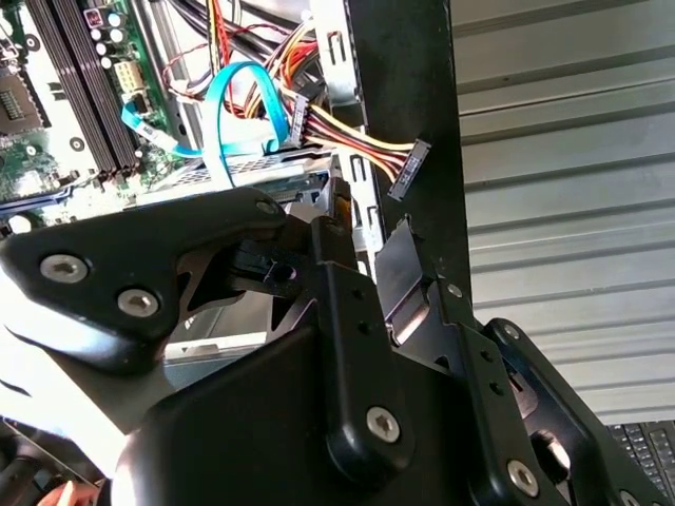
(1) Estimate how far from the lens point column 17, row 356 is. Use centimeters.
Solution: Somewhere near 6.6 centimeters.
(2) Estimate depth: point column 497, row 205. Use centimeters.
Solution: Depth: 35.6 centimeters.
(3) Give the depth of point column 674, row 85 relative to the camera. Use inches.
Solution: It's about 12.1 inches away.
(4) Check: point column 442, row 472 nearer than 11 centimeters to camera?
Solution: Yes
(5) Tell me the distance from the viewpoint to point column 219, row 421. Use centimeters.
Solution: Roughly 6.1 centimeters.
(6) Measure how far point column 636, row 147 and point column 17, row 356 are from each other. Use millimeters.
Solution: My estimate is 403 millimeters.
